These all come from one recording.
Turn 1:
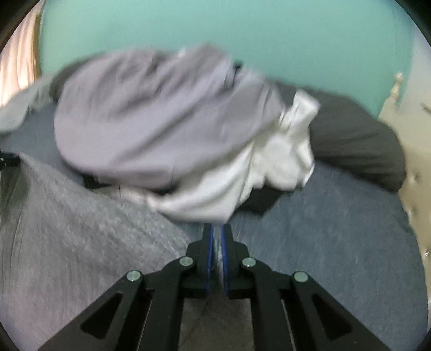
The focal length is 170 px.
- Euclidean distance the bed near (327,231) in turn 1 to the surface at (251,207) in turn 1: 188 millimetres
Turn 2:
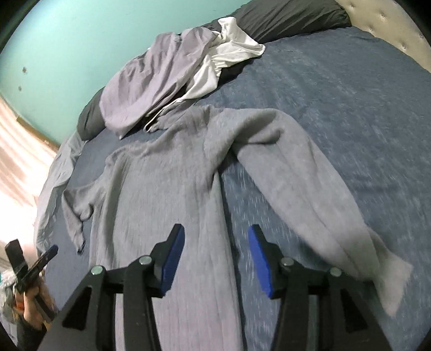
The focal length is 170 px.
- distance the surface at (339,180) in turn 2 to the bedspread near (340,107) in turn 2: 179 millimetres
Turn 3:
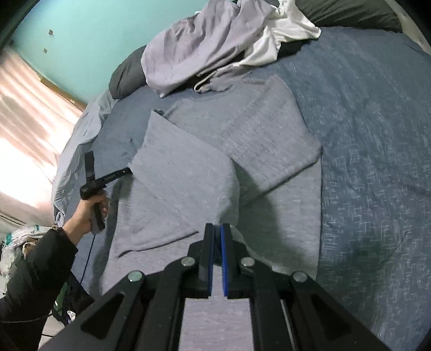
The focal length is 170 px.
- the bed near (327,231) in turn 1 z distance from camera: 295 millimetres
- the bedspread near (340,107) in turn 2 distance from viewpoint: 246 millimetres
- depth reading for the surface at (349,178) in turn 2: 186 millimetres
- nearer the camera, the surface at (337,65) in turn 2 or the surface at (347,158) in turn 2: the surface at (347,158) in turn 2
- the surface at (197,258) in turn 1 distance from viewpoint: 87 millimetres
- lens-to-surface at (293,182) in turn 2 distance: 214 millimetres
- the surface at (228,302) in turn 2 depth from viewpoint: 177 millimetres
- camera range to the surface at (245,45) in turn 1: 594 millimetres
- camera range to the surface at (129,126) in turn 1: 301 millimetres
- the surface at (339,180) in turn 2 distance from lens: 180 millimetres
